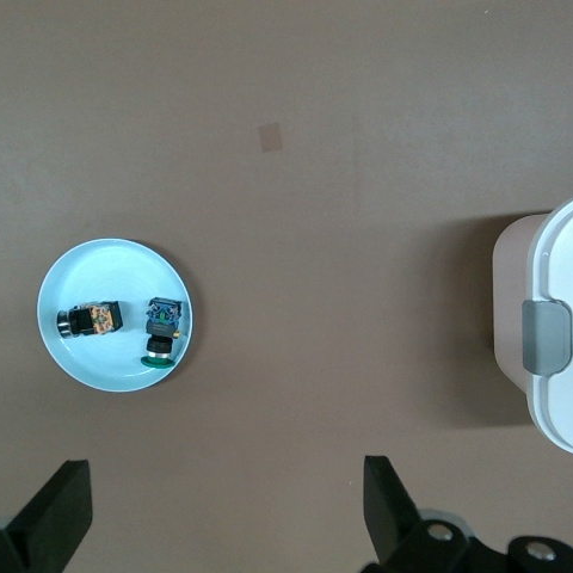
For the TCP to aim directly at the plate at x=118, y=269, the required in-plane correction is 15.7 cm left and 5.5 cm up.
